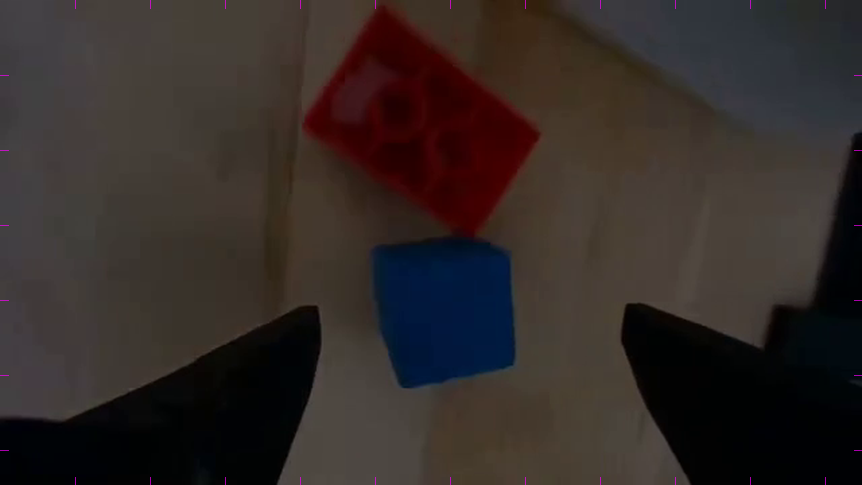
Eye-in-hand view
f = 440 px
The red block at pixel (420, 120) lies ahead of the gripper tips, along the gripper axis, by 0.011 meters.
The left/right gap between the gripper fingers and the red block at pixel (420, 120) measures 0.013 meters to the left.
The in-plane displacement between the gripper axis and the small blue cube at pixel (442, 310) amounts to 0.008 meters to the left and 0.005 meters up.
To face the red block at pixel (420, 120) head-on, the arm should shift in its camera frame up.
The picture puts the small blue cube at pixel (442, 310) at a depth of 0.106 meters.
